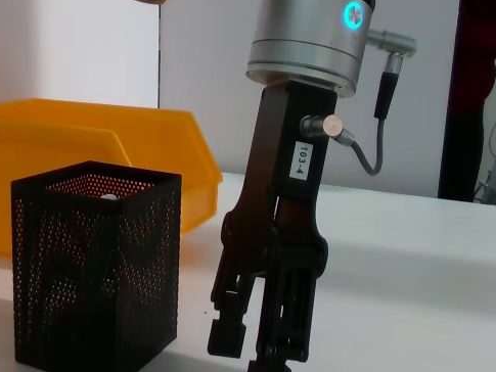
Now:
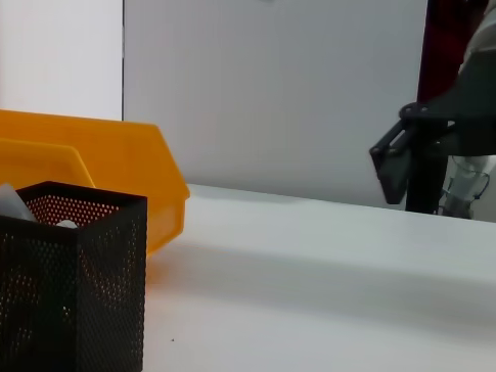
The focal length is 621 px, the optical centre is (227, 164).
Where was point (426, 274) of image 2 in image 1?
[455, 257]
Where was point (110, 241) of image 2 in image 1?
[147, 214]
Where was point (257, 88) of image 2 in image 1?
hidden
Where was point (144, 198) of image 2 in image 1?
[178, 176]
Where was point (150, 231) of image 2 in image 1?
[185, 212]
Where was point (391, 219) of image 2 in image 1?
[422, 205]
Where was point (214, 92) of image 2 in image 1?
[247, 82]
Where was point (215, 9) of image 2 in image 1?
[248, 0]
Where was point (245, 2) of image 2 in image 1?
out of view
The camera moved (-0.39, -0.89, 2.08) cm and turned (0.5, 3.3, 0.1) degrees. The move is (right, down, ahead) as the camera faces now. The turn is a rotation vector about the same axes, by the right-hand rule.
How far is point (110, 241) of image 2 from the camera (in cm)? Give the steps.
Match in image 1: (147, 214)
Lens distortion: small
Corrected for the turn = (147, 214) rotated by (-0.5, -3.3, -0.1) degrees = (110, 220)
Parallax in y = 220 - 241 = -21 px
Pixels from centre = 220 - 164 = 56 px
Depth = (focal length * move down - pixels from centre * move ahead) / parallax = (621 * (-0.89) - 56 * 2.08) / (-21) = (-552.69 - 116.48) / (-21) = -669.17 / (-21) = 31.9 cm
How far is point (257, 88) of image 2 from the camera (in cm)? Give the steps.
Match in image 1: hidden, so can't triangulate
Depth ~ 84.2 cm
